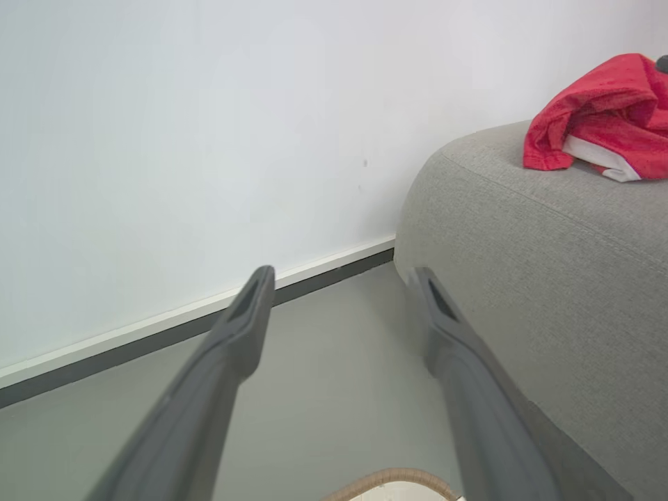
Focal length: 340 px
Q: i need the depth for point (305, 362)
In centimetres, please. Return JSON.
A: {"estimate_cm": 56.7}
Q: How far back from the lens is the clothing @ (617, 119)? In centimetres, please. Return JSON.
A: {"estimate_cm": 34.8}
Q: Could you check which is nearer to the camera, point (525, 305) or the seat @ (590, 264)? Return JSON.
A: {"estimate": "seat @ (590, 264)"}
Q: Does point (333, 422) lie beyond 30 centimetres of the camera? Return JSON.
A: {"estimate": true}
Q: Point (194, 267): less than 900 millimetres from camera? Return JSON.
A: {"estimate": true}
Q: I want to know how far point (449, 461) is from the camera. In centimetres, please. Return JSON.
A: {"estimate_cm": 44.0}
